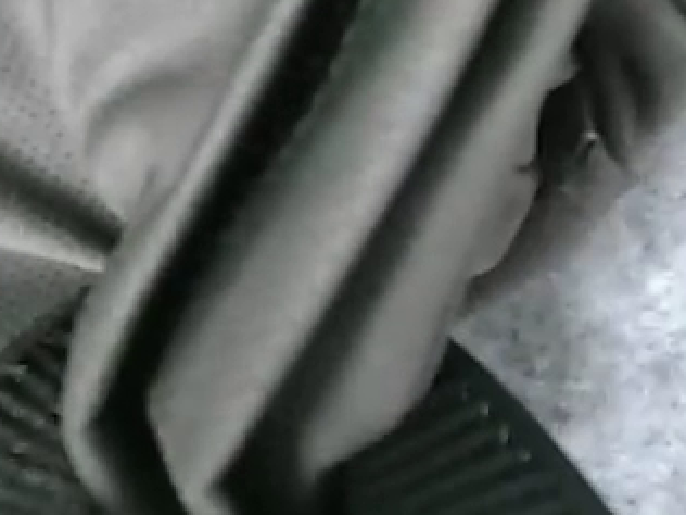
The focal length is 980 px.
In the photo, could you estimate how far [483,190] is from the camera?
0.098m

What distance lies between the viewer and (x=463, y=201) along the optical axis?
3.85 inches

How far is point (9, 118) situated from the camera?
0.347ft

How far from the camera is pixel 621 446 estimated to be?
12.7 centimetres

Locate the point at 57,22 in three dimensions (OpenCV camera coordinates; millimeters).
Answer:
(-30, -24, 100)

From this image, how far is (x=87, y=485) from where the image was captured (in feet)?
0.309

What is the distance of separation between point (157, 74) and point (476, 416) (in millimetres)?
47

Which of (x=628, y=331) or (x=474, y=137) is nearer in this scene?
(x=474, y=137)

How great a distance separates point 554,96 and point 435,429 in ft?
0.116

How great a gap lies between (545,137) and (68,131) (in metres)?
0.051

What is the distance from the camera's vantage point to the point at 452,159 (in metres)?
0.096

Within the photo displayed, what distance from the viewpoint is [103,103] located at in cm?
10.4

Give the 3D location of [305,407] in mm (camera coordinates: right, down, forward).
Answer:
(-4, 15, 102)

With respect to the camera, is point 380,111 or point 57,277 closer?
point 380,111

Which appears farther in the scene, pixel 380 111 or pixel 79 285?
pixel 79 285

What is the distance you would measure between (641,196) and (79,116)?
6.1cm

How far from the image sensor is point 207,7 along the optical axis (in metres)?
0.096

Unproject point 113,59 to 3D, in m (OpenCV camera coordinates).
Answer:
(-0.024, -0.021, 0.101)

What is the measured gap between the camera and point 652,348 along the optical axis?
11.8 centimetres

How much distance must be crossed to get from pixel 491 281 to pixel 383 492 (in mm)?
29
